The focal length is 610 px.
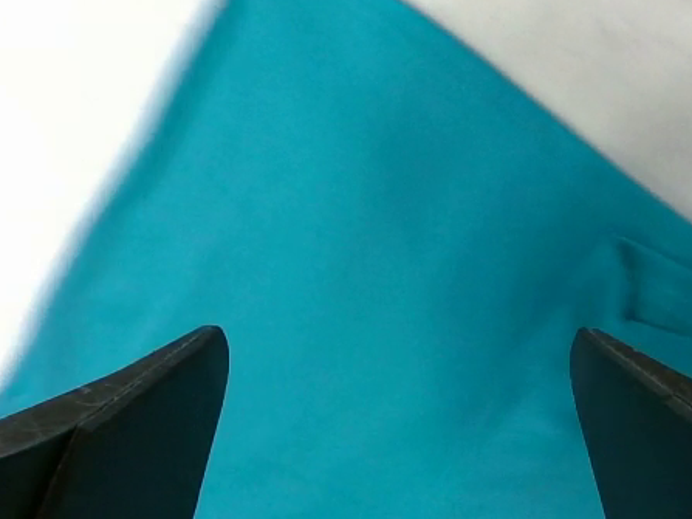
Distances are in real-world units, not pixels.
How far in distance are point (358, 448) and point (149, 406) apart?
17.1 cm

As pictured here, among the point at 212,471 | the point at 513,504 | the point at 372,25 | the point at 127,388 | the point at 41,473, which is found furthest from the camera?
the point at 212,471

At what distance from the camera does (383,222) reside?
0.261 meters

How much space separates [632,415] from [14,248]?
38.0 cm

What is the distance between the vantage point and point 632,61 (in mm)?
214

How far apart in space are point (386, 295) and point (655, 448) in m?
0.171

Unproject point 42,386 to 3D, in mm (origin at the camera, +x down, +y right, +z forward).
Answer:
(73, -173, 364)

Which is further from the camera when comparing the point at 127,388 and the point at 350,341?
the point at 350,341

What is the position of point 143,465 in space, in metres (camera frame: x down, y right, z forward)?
(0.035, -0.034, 0.106)

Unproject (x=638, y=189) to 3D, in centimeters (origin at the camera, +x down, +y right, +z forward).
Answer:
(-2.5, 10.5, 21.0)

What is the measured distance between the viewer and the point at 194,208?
0.316 metres

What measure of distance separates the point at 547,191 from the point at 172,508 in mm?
171

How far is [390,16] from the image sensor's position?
0.854ft

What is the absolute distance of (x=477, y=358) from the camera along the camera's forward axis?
0.784 ft

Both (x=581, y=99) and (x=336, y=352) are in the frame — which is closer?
(x=581, y=99)

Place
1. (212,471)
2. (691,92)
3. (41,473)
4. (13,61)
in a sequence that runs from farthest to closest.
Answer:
(13,61) > (212,471) > (691,92) > (41,473)

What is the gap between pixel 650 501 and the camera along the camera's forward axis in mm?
95

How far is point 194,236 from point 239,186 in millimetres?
37

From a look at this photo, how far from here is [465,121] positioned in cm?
24.4

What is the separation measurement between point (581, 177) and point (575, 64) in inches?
1.73

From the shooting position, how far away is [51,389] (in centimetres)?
35.8

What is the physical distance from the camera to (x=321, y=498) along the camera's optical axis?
0.898ft

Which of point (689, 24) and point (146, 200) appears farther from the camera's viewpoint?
point (146, 200)
